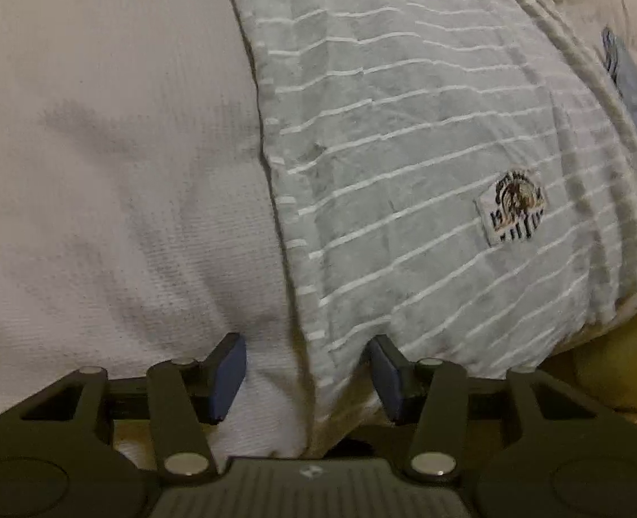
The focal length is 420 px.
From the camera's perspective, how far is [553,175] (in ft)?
0.855

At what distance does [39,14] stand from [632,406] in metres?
1.421

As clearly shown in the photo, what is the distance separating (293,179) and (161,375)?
10.0cm

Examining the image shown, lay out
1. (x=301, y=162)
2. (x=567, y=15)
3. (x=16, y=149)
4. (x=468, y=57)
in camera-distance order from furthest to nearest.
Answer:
(x=567, y=15)
(x=468, y=57)
(x=301, y=162)
(x=16, y=149)

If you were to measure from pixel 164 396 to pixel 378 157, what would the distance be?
0.145m

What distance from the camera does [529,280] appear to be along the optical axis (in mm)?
226

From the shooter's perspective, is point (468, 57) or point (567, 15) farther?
point (567, 15)

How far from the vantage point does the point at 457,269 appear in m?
0.198

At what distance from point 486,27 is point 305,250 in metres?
0.261

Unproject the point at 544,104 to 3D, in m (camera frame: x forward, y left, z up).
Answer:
(0.284, -0.181, 0.122)

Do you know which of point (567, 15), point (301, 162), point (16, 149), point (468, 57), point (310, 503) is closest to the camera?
point (310, 503)

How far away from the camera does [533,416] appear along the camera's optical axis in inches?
2.84

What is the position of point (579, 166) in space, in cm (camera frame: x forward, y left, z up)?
(28.2, -20.7, 7.1)

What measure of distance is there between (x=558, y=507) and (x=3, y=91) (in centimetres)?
20.6

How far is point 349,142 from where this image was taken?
18.6 cm

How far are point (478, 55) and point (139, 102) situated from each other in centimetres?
23.4

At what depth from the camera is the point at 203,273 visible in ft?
0.475

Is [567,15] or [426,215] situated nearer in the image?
[426,215]

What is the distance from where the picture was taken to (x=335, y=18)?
207 millimetres

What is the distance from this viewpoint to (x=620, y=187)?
31.8 centimetres

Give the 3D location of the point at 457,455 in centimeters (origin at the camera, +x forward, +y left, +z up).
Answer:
(6.5, -2.4, -3.4)

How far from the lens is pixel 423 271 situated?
7.40 inches

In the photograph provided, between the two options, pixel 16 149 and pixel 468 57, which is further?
pixel 468 57
